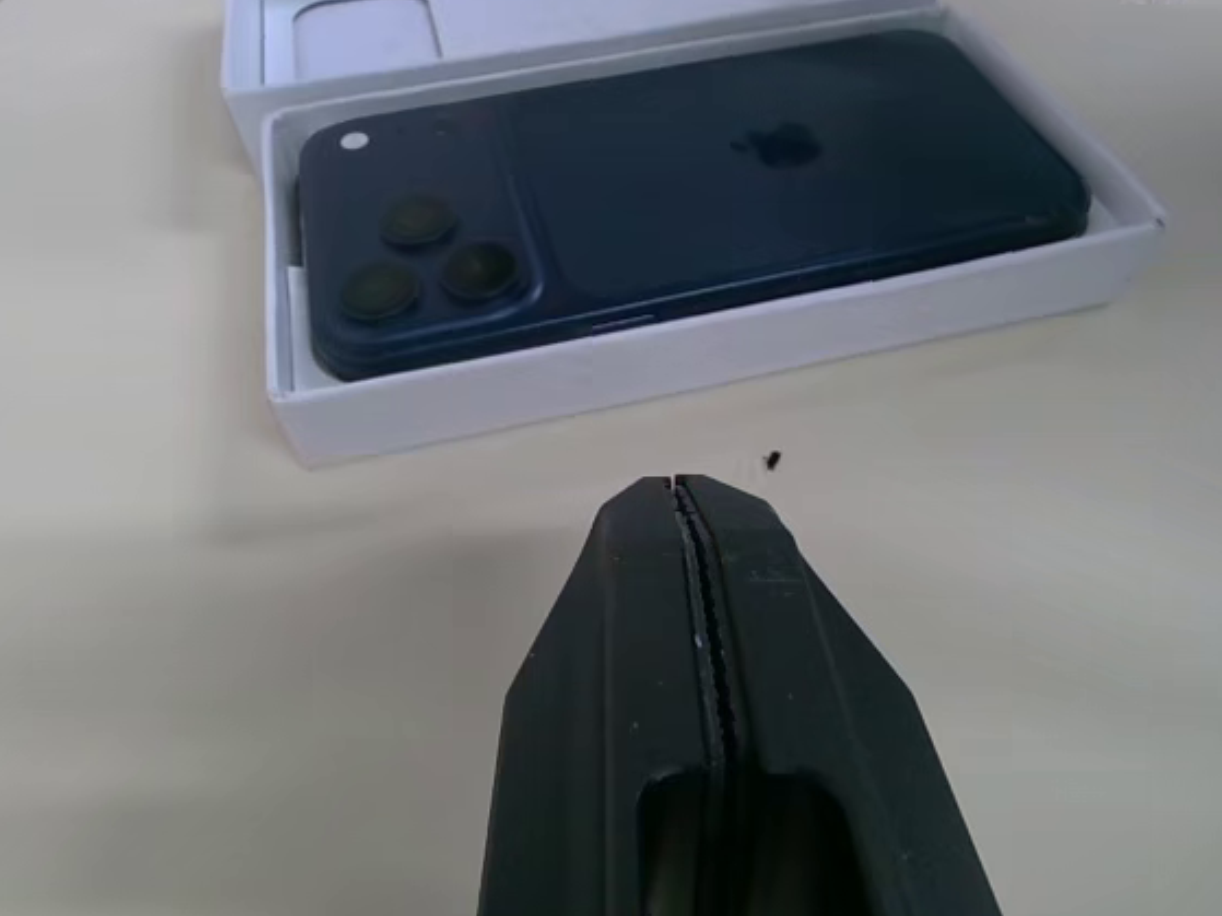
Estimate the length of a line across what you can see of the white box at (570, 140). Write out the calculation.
Actual size ≈ 17.5 cm
Edges: (264, 196), (1008, 61)
Size in pixels = sqrt((1008 - 264)^2 + (196 - 61)^2) = 756 px
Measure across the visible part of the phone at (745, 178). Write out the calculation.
Actual size ≈ 15.6 cm
Edges: (304, 258), (1028, 127)
Size in pixels = sqrt((1028 - 304)^2 + (258 - 127)^2) = 736 px
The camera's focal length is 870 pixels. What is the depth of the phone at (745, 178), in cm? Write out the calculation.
Distance from the camera = focal length * actual size / size in pixels = 870 * 15.6 / 736 = 18.4 cm
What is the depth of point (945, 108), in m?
0.192
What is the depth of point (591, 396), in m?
0.160
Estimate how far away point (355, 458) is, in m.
0.157
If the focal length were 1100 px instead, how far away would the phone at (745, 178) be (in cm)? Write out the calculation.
Distance from the camera = focal length * actual size / size in pixels = 1100 * 15.6 / 736 = 23.3 cm
